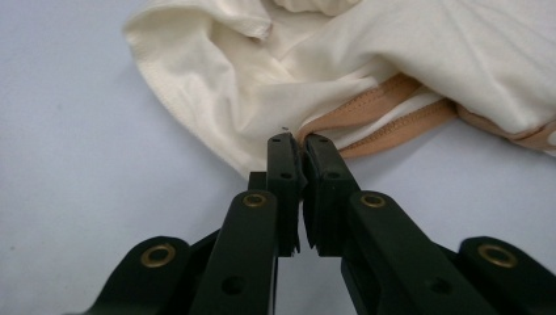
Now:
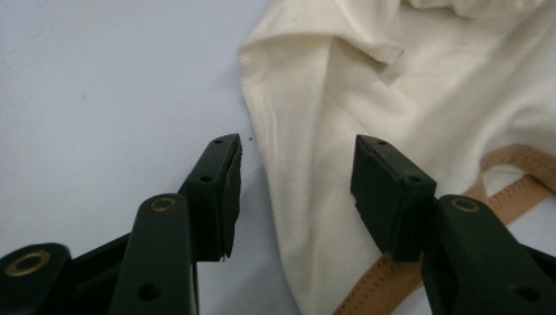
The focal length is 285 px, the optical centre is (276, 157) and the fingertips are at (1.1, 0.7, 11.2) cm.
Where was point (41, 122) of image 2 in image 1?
[20, 133]
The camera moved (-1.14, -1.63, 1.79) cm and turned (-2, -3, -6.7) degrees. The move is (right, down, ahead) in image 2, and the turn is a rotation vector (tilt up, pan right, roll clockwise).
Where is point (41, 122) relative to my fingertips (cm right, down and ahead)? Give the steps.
Same point in image 1: (20, 133)
Lens distortion: small
With the camera's turn undone = (20, 133) rotated by (2, 3, 6.7) degrees = (49, 96)
Shift in y = 96 − 122 = -26 px
Pixels from centre = 96 − 157 = -61 px
Depth = (focal length × move down − pixels from centre × move ahead) / shift = (285 × (-1.63) − (-61) × 1.79) / (-26) = (-464.55 − (-109.19)) / (-26) = -355.36 / (-26) = 13.7 cm
Right of the camera ≈ -11.5 cm
Down from the camera ≈ -1.7 cm
From the fingertips = (right, down, depth) − fingertips = (-11.5, -1.7, 13.7) − (1.1, 0.7, 11.2) = (-12.6, -2.4, 2.5) cm
If I closed now, would that point be between the fingertips? no
